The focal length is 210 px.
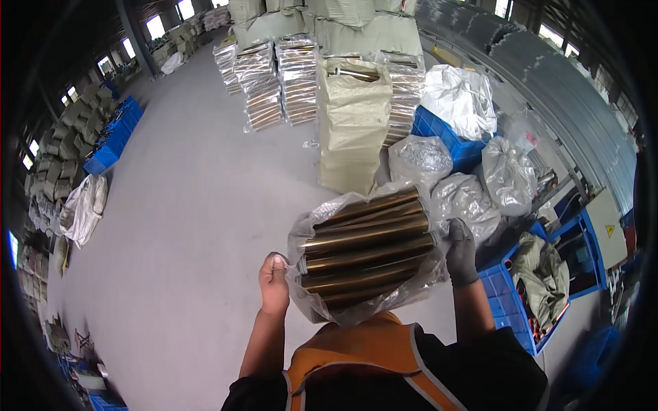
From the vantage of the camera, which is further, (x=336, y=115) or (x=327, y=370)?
(x=336, y=115)

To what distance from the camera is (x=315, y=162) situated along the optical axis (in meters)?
1.93

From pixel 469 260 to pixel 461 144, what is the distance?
142.3cm

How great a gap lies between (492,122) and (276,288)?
2.10 metres

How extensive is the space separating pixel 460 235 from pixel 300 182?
1517 millimetres

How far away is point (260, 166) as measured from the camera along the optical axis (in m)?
2.00

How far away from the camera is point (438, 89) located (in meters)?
1.53

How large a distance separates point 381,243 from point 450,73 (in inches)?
72.03

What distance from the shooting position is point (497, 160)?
1.08 metres

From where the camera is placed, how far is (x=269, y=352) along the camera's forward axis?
31.7 cm

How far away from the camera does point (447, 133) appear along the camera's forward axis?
149.5cm

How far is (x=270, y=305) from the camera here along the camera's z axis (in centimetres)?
34.3

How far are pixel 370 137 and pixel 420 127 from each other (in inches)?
40.88

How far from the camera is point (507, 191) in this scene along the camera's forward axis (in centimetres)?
99.3

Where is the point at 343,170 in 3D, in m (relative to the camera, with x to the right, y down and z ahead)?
(0.092, -0.192, 1.411)

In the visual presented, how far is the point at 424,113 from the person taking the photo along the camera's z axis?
173.8cm

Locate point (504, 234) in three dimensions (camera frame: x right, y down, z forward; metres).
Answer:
(1.784, 0.361, 1.584)

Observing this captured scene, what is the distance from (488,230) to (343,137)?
3.836ft

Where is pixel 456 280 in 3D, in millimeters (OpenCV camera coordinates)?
(265, 171, 360)
